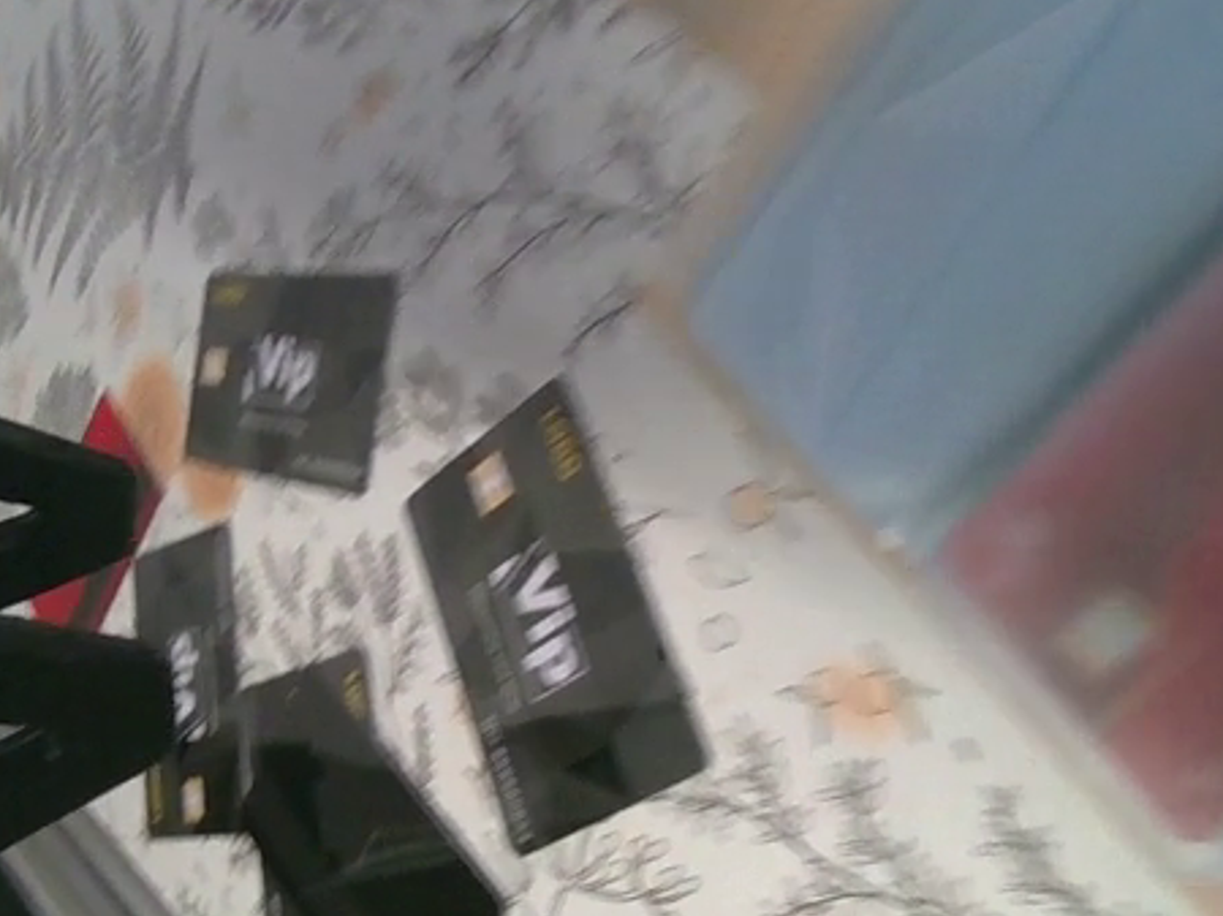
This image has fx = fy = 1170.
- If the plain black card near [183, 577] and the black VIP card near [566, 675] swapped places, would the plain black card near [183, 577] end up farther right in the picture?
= yes
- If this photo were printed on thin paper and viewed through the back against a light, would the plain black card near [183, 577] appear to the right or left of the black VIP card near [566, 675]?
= right
